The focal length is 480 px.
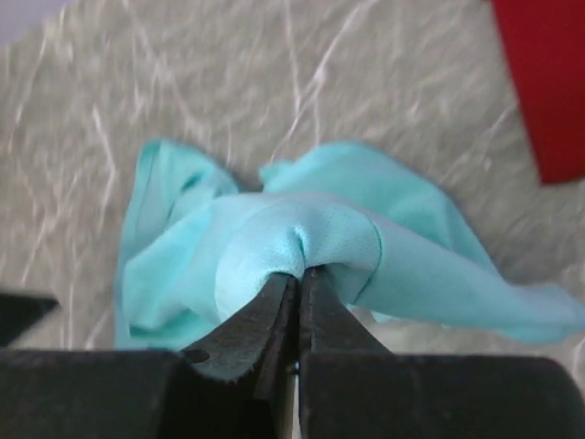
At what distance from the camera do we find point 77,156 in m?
0.580

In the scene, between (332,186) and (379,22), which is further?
(379,22)

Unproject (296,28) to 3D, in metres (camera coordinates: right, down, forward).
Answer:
(0.004, -0.199, 0.491)

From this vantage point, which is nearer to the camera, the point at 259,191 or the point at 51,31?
the point at 259,191

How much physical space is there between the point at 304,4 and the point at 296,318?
0.458 metres

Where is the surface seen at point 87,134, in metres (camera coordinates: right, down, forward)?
(-0.246, -0.102, 0.580)

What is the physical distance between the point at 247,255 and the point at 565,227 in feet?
1.050

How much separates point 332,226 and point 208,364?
74mm

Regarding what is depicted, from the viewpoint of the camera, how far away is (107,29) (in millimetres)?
596

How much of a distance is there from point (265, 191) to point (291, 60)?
0.469ft

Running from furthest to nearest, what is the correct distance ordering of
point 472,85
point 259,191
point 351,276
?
point 259,191 > point 472,85 > point 351,276

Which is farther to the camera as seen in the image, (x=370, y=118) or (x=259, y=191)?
(x=259, y=191)

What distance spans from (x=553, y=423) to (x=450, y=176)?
0.398 meters

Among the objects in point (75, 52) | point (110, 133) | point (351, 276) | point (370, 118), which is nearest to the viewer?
point (351, 276)

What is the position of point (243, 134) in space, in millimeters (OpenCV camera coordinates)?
(-51, -88, 495)

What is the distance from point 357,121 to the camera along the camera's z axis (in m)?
0.448

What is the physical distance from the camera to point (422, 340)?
0.393 m

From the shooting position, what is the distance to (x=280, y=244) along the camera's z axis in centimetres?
13.6

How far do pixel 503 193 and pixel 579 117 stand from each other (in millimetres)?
81

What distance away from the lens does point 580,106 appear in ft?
1.167

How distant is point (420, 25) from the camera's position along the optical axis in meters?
0.439

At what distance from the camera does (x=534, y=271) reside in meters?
0.368

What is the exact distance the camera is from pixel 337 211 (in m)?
0.143
